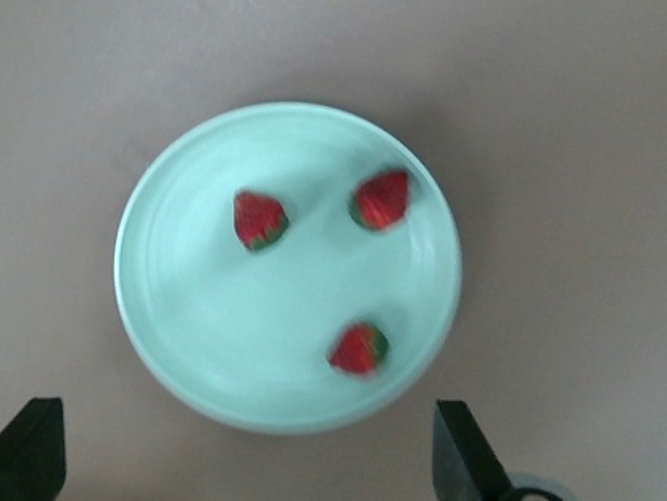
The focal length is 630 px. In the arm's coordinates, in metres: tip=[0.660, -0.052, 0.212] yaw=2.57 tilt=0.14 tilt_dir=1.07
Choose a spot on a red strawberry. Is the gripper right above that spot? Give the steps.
Red strawberry: at (261, 219)
Where the gripper would land: (268, 211)
Offset right in the picture ≈ -0.004 m
Offset up in the picture ≈ -0.004 m
Picture right, in the arm's axes = (cos(yaw), sin(yaw)) = (cos(2.57), sin(2.57)) = (-0.841, 0.541)
Picture up, in the arm's axes = (-sin(yaw), cos(yaw)) = (-0.541, -0.841)
Move = offset right × picture right + offset up × picture up = -0.004 × (-0.841, 0.541) + (-0.004) × (-0.541, -0.841) = (0.006, 0.001) m
Goal = tip + move = (0.660, -0.052) + (0.006, 0.001) = (0.666, -0.051) m
Distance to move = √(0.006² + 0.001²) = 0.006 m
Lined up (within 0.02 m)? 0.006 < 0.02, so yes
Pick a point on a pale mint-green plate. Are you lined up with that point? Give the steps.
Pale mint-green plate: at (232, 327)
Where the gripper would land: (268, 211)
Offset right in the picture ≈ -0.025 m
Offset up in the picture ≈ -0.078 m
Picture right, in the arm's axes = (cos(yaw), sin(yaw)) = (cos(2.57), sin(2.57)) = (-0.841, 0.541)
Picture up, in the arm's axes = (-sin(yaw), cos(yaw)) = (-0.541, -0.841)
Move = offset right × picture right + offset up × picture up = -0.025 × (-0.841, 0.541) + (-0.078) × (-0.541, -0.841) = (0.063, 0.052) m
Goal = tip + move = (0.660, -0.052) + (0.063, 0.052) = (0.723, 0.000) m
Distance to move = √(0.063² + 0.052²) = 0.082 m
Lined up (within 0.02 m)? 0.082 ≥ 0.02, so no
